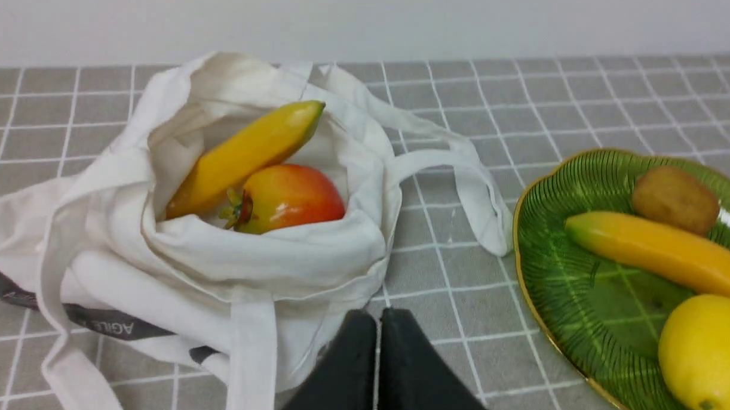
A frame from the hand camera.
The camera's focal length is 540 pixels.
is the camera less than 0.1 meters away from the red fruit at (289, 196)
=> no
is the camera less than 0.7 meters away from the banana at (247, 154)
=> yes
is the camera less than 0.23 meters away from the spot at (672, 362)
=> no
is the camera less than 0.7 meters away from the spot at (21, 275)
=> yes
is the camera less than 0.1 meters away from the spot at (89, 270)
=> no
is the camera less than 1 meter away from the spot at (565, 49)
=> yes
